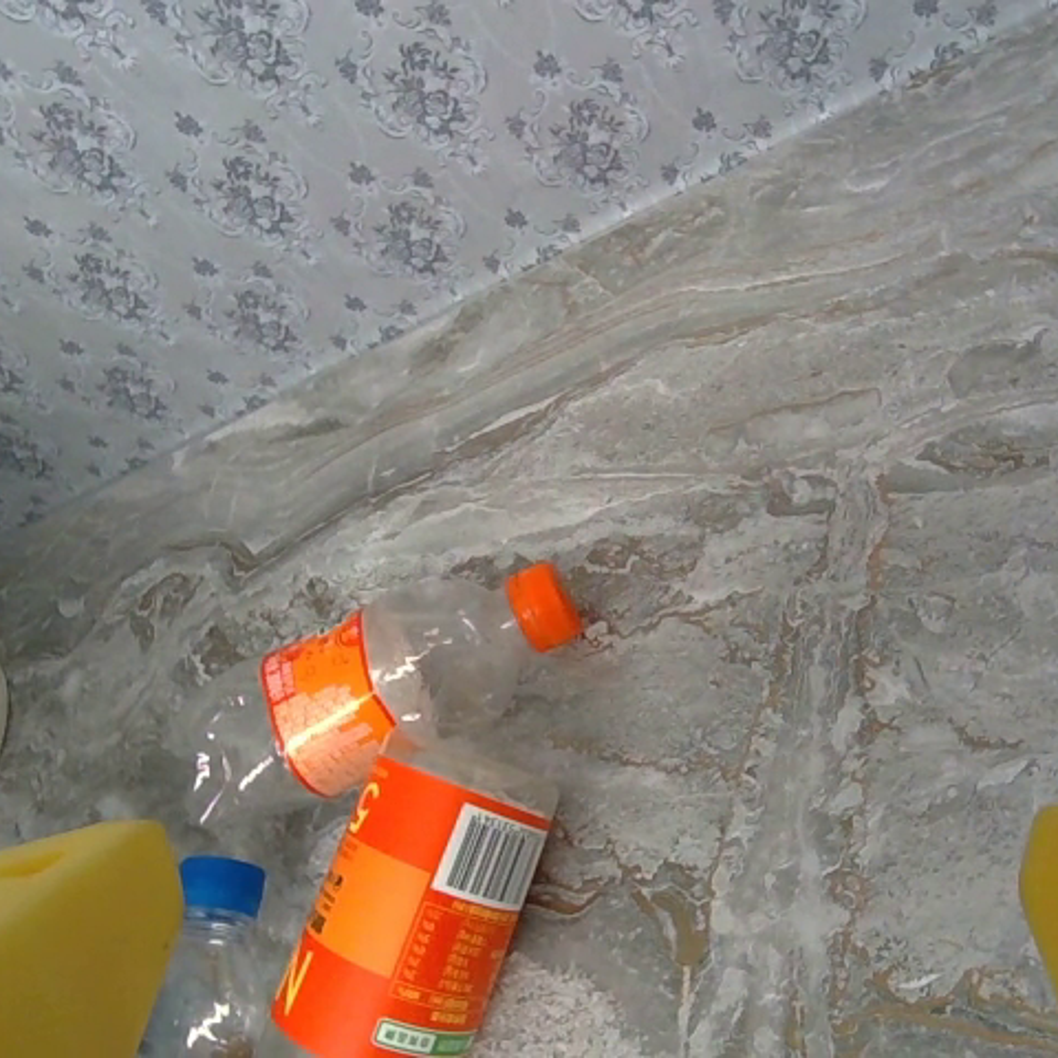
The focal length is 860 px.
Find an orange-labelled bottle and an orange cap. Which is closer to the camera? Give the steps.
Orange-labelled bottle: pixel (413, 926), depth: about 23.0 cm
Orange cap: pixel (538, 602), depth: about 30.4 cm
Comparison: 23.0 < 30.4
Closer: orange-labelled bottle
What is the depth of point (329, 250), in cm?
49.7
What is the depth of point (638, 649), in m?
0.310
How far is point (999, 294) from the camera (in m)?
0.317
